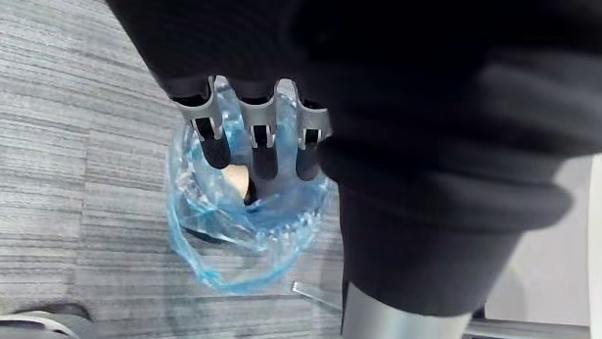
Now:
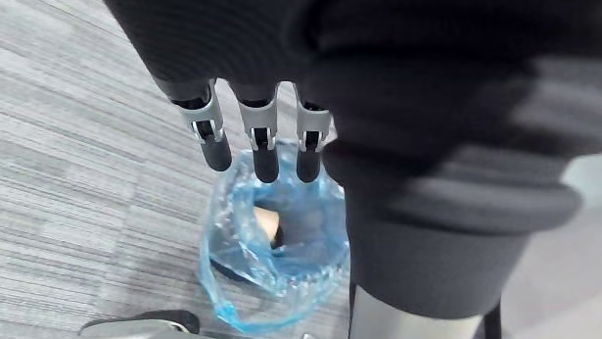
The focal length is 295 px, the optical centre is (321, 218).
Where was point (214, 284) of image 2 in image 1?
[191, 251]
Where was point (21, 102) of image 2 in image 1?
out of view
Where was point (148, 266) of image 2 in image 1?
[120, 244]
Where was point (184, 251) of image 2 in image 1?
[154, 222]
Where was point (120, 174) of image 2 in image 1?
[65, 151]
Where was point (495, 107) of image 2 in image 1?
on the gripper
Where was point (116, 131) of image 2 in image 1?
[48, 103]
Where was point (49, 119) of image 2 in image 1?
out of view
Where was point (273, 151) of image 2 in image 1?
on the gripper
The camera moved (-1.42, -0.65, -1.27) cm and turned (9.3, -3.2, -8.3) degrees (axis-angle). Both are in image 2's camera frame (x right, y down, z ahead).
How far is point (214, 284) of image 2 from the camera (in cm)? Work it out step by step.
Same point in image 1: (191, 251)
Lens distortion: small
With the camera's turn undone = (191, 251) rotated by (-9.3, 3.2, 8.3) degrees = (200, 281)
Parallax in x = 200 - 214 = -14 px
Pixels from centre = 200 - 321 = -121 px
Depth = (focal length * move right - pixels from centre * move ahead) / parallax = (295 * (-1.42) - (-121) * (-1.27)) / (-14) = (-418.9 - 153.67) / (-14) = -572.57 / (-14) = 40.9 cm
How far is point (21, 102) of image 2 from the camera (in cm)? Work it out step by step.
Same point in image 1: out of view, so can't triangulate
Depth ~ 47.7 cm
